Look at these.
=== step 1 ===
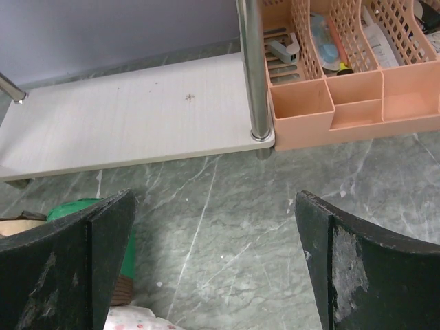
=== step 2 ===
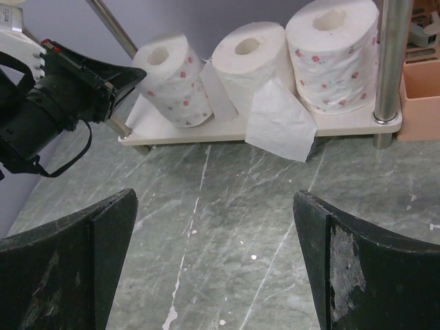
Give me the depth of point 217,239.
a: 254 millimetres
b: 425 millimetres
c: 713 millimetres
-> b
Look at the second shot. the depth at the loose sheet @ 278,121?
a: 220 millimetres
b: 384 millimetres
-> b
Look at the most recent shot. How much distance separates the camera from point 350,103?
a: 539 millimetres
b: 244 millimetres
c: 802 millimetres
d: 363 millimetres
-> d
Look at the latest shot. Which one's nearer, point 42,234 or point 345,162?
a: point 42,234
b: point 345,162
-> a
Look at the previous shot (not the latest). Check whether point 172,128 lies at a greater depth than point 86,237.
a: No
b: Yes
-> b
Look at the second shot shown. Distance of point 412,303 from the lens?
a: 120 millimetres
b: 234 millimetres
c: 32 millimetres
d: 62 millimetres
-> d
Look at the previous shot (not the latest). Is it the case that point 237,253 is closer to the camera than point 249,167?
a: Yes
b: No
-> a
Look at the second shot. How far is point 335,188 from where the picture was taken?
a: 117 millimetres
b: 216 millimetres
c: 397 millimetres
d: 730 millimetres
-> c
